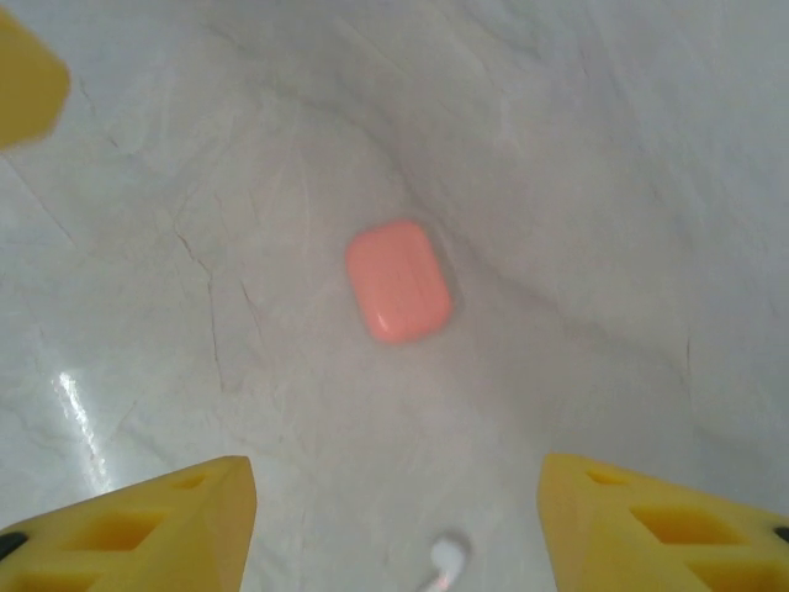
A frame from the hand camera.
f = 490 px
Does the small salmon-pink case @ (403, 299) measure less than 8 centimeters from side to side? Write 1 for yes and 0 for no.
1

